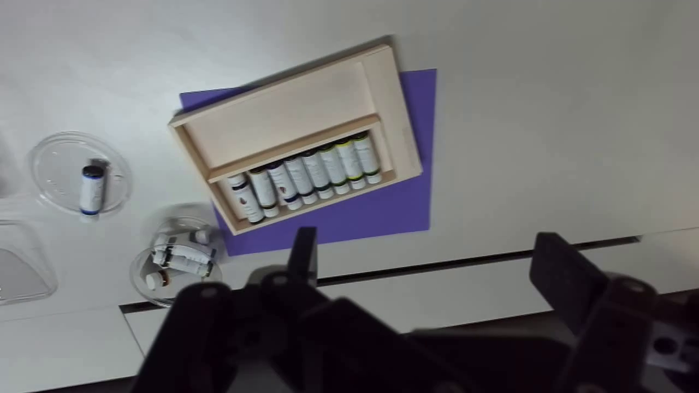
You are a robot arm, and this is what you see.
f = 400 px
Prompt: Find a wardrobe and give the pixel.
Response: No wardrobe in view

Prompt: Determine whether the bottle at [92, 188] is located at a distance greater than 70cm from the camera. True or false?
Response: False

